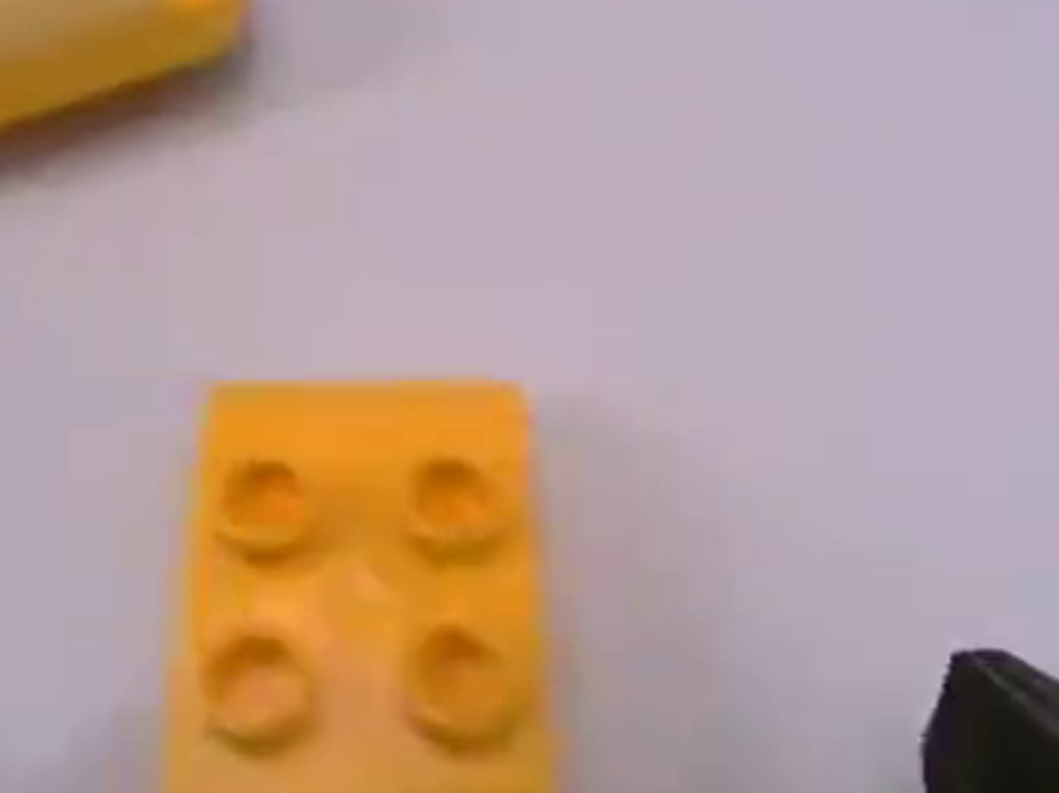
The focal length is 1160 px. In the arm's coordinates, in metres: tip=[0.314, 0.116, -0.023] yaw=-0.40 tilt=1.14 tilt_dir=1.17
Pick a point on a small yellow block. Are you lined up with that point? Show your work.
Small yellow block: at (358, 614)
Going straight down, the gripper lands at: (410, 723)
Gap right in the image ≈ -0.004 m
Gap up in the image ≈ 0.007 m
Image right, in the arm's axes = (cos(yaw), sin(yaw)) = (cos(-0.40), sin(-0.40)) = (0.921, -0.389)
Image up, in the arm's axes = (-sin(yaw), cos(yaw)) = (0.389, 0.921)
Move = gap right × image right + gap up × image up = -0.004 × (0.921, -0.389) + 0.007 × (0.389, 0.921) = (-0.001, 0.008) m
New position = tip + move = (0.314, 0.116) + (-0.001, 0.008) = (0.313, 0.124) m
Distance to move = √((-0.001)² + 0.008²) = 0.008 m
Lined up (within 0.02 m)? 0.008 < 0.02, so yes
